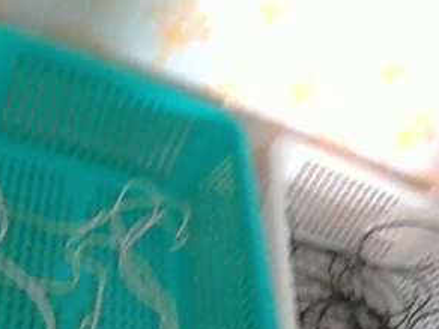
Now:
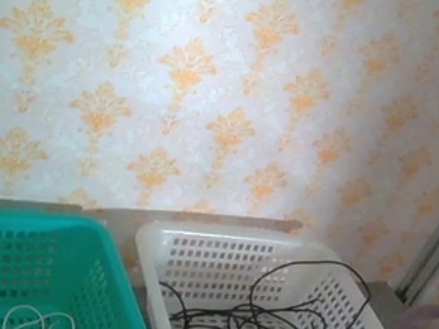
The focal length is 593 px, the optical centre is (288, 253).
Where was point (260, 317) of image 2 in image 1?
[363, 270]
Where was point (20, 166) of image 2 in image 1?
[180, 38]
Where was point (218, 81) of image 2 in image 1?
[406, 4]
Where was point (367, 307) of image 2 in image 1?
out of view
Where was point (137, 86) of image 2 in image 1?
out of view
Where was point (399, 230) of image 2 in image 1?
out of view
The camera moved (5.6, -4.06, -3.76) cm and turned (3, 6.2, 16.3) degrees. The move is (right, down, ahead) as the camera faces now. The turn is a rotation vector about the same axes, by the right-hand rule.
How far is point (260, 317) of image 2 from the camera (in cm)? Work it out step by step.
Same point in image 1: (363, 270)
Lens distortion: small
Corrected for the turn = (363, 270) rotated by (-3, -6.2, -16.3) degrees = (305, 288)
Shift in x = 305 - 260 = 45 px
Pixels from centre = 305 - 288 = 17 px
Depth = (focal length × move right - pixels from centre × move ahead) / shift = (593 × 5.6 - 17 × (-3.76)) / 45 = (3320.8 - (-63.92)) / 45 = 3384.72 / 45 = 75.2 cm
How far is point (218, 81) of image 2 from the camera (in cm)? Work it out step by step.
Same point in image 1: (406, 4)
Lens distortion: small
Corrected for the turn = (406, 4) rotated by (-3, -6.2, -16.3) degrees = (272, 28)
Shift in x = 272 - 218 = 54 px
Pixels from centre = 272 - 288 = -16 px
Depth = (focal length × move right - pixels from centre × move ahead) / shift = (593 × 5.6 - (-16) × (-3.76)) / 54 = (3320.8 - 60.16) / 54 = 3260.64 / 54 = 60.4 cm
